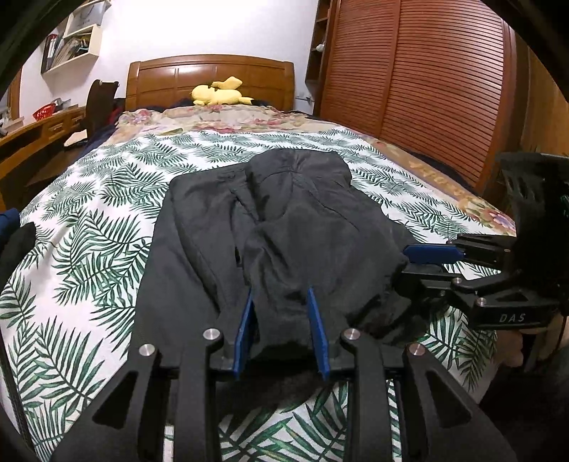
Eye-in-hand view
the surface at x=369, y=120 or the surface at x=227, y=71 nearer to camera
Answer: surface at x=369, y=120
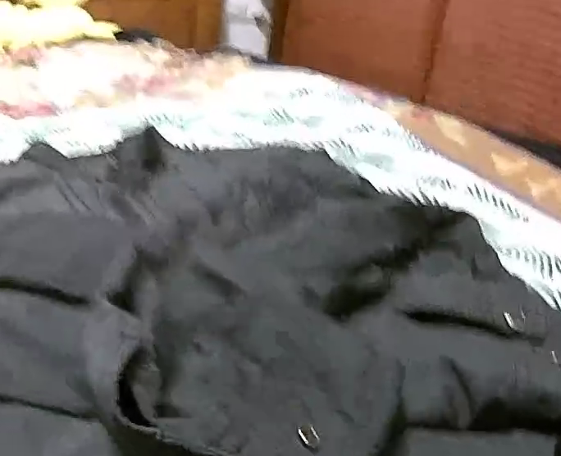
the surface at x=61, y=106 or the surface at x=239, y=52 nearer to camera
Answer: surface at x=61, y=106
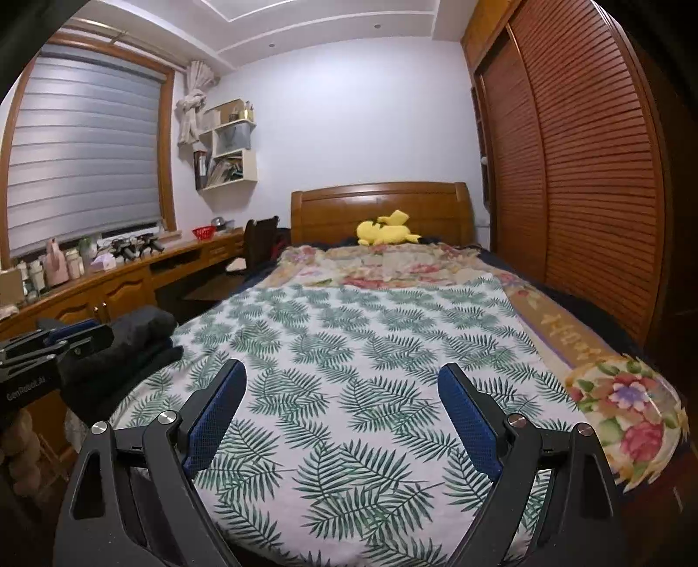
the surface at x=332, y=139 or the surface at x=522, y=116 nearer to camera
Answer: surface at x=522, y=116
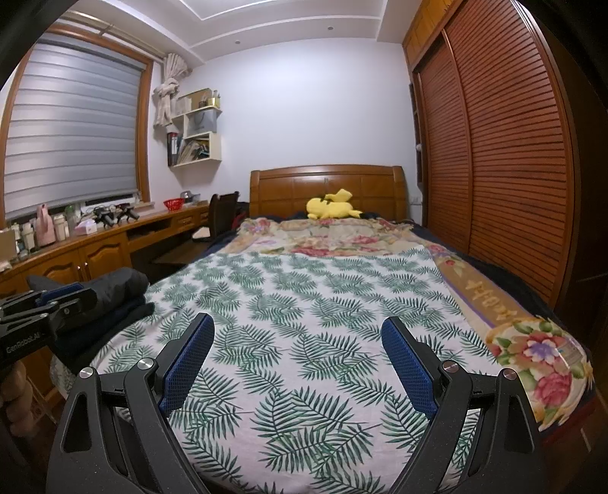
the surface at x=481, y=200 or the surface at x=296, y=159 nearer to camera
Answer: surface at x=481, y=200
